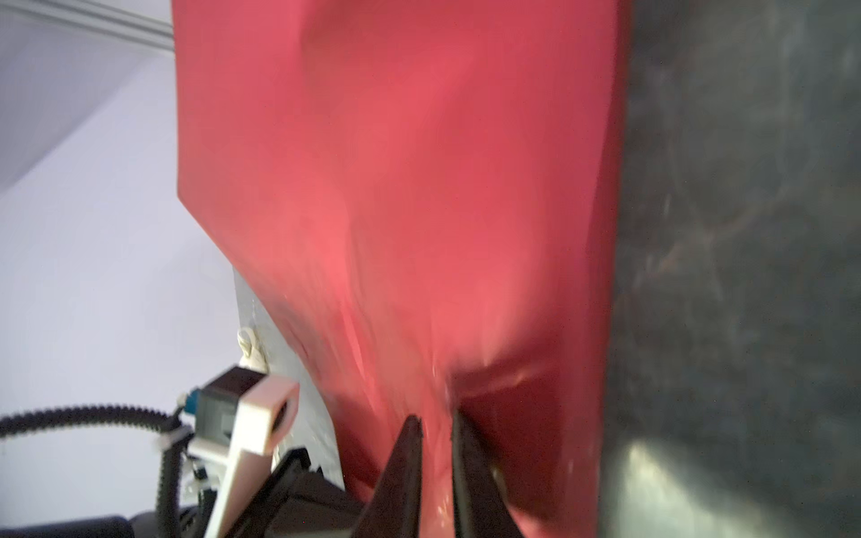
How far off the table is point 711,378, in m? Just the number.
0.000

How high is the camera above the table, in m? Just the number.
0.095

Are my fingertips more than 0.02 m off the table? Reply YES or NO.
YES.

